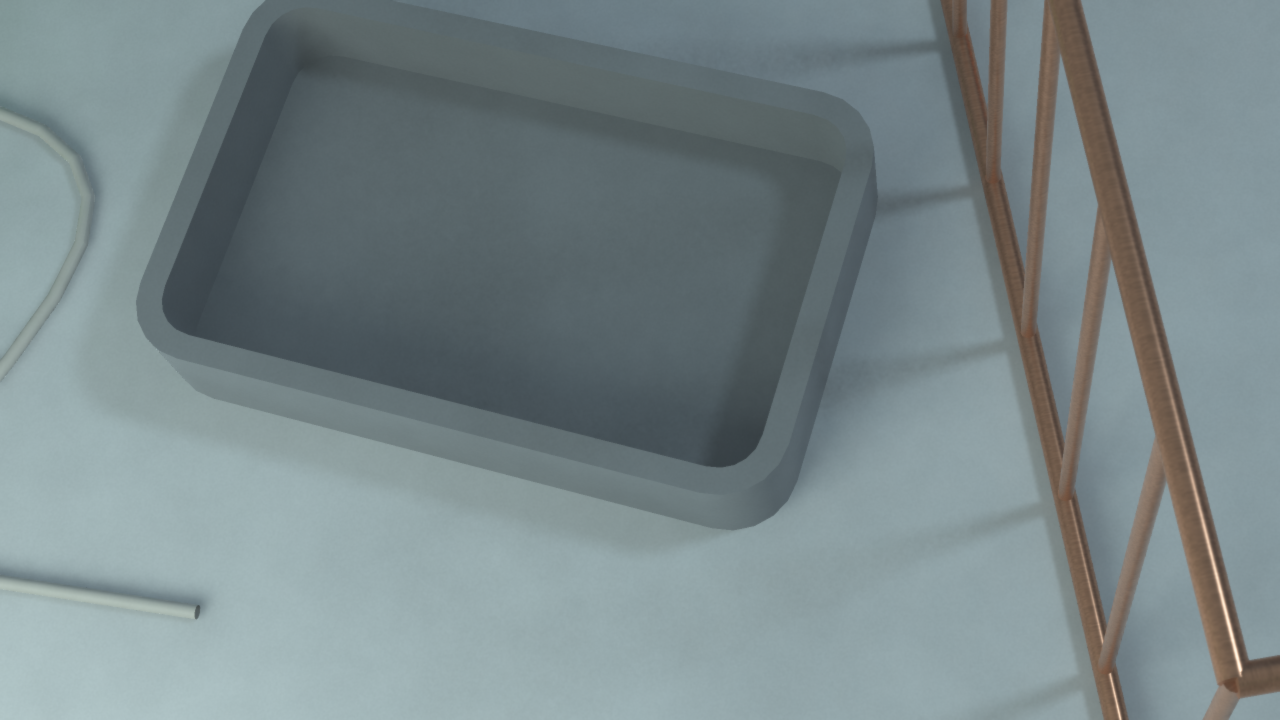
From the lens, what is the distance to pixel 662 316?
1.988 feet

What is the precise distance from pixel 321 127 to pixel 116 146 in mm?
62

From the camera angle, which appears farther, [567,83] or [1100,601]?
[567,83]

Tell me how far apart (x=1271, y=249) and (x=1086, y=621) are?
11.5 cm

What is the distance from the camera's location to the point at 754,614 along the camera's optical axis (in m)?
0.576

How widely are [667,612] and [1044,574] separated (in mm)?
97

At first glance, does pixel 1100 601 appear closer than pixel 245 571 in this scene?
Yes

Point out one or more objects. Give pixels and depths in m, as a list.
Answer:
- tray [518,253]: 0.618 m

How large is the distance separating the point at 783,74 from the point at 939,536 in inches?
5.59

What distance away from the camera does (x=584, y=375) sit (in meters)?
0.603

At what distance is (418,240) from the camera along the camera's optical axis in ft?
2.047

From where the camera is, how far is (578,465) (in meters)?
0.568

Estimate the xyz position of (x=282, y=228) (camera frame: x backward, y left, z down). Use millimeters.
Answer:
(-631, 101, -37)

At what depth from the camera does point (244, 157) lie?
627 millimetres

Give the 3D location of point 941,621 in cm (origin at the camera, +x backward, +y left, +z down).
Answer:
(-56.9, -7.7, 6.7)

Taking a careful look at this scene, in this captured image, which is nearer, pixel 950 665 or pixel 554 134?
pixel 950 665

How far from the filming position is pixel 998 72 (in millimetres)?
545

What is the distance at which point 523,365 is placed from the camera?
0.606 metres
